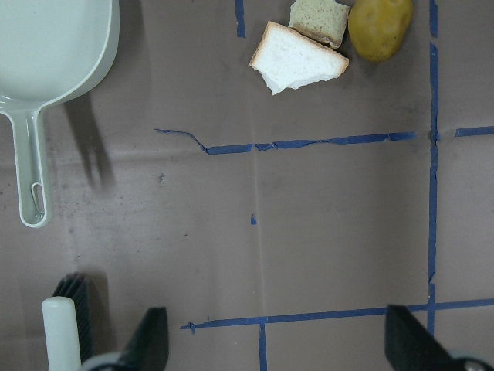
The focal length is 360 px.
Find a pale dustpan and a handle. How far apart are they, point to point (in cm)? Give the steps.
Pale dustpan: pixel (57, 42), depth ≈ 43.7 cm
Handle: pixel (33, 182), depth ≈ 38.7 cm
Offset in the image plane ≈ 17.0 cm
Depth offset = 43.7 - 38.7 = 5.0 cm
Straight-line distance = sqrt(offset in the image plane^2 + depth offset^2) = sqrt(17.0^2 + 5.0^2) = 17.7 cm
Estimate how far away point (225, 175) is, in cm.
46.7
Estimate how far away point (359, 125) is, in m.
0.46
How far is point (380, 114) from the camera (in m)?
0.46
